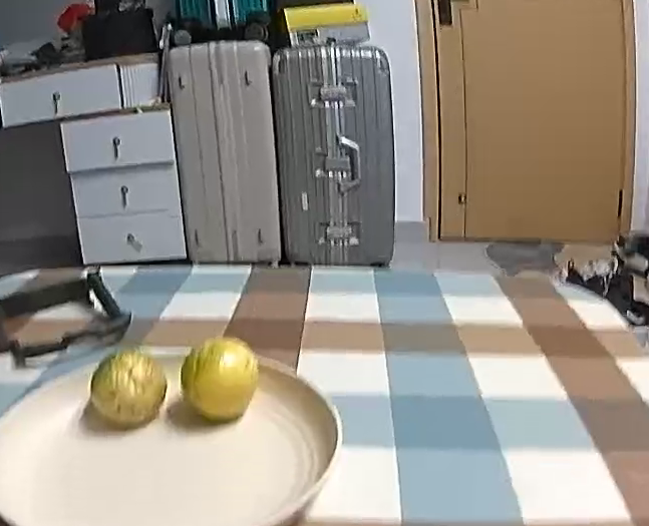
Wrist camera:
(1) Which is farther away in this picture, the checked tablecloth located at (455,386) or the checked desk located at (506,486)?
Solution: In terms of distance to the camera, between the checked tablecloth located at (455,386) and the checked desk located at (506,486) the larger belongs to the checked tablecloth.
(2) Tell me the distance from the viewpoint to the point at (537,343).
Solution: The depth of the point at (537,343) is 49.2cm.
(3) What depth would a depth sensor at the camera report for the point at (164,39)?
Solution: The distance between the lens and the point at (164,39) is 179.3cm.
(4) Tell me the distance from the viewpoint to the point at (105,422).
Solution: The point at (105,422) lies at roughly 35.9cm from the camera.
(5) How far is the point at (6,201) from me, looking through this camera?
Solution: The distance between the lens and the point at (6,201) is 225.2cm.
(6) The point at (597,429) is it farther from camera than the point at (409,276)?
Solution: No
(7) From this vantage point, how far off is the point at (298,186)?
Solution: The image puts the point at (298,186) at a depth of 186.1cm.
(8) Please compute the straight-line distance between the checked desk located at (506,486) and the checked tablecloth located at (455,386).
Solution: The distance of the checked desk located at (506,486) from the checked tablecloth located at (455,386) is about 11.4cm.
